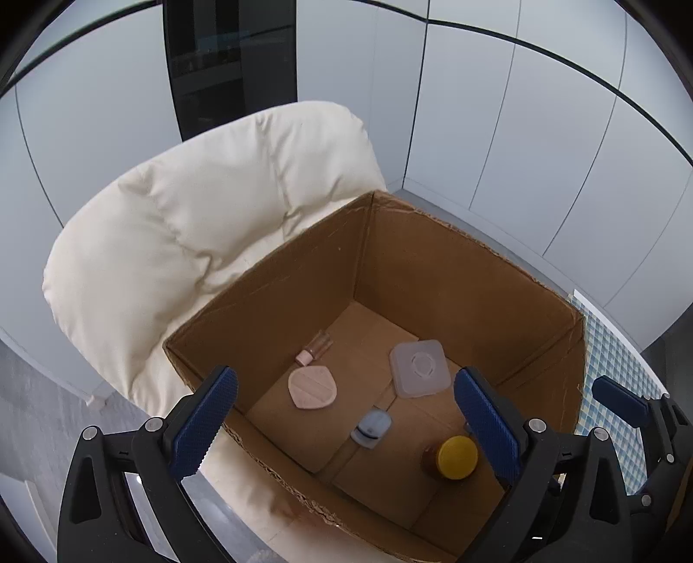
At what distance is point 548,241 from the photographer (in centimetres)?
101.4

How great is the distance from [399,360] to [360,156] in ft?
1.025

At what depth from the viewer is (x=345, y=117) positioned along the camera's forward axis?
35.7cm

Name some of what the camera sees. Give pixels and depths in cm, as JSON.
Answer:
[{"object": "gold-lidded jar", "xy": [455, 456], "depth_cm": 25.2}, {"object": "small pink-capped bottle", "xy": [314, 346], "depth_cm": 38.5}, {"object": "pink teardrop compact", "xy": [312, 386], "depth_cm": 34.4}, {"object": "square frosted case", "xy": [419, 367], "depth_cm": 35.9}, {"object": "cream padded chair", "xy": [195, 225], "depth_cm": 26.8}, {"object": "open cardboard box", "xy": [433, 269], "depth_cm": 31.4}]

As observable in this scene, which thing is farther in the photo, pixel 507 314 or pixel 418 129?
pixel 418 129

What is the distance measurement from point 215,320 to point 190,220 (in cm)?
14.7

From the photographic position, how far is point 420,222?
28.7 centimetres

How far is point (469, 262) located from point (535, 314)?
0.334ft

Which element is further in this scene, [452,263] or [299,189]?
[299,189]

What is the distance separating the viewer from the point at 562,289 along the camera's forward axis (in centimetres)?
106.2

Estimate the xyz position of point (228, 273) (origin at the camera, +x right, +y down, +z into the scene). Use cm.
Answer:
(-15.4, -2.5, 32.8)

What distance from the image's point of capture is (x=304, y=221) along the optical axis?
0.394 meters

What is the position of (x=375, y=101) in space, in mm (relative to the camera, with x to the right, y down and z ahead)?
(125, -801, 901)

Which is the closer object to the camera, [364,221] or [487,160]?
[364,221]

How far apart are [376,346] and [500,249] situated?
115.3cm

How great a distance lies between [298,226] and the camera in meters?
0.393

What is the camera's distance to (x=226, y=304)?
19.6cm

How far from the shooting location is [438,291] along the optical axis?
0.329 meters
